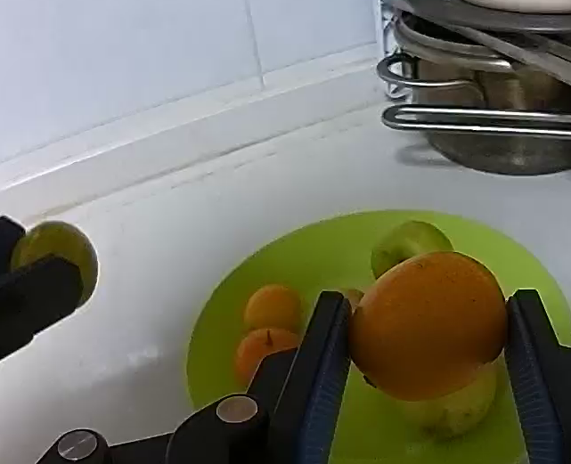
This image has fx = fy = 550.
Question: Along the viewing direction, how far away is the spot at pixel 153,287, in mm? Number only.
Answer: 398

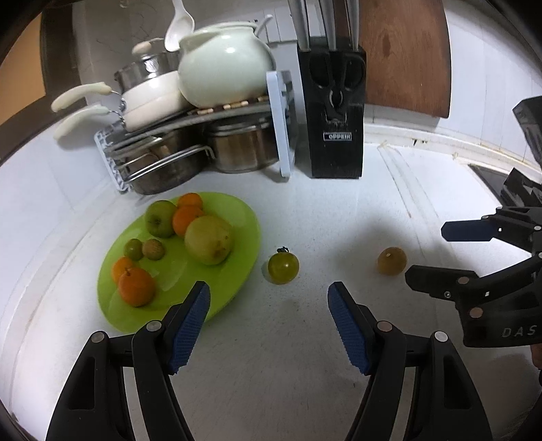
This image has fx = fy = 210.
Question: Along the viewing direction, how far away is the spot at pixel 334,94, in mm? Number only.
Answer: 232

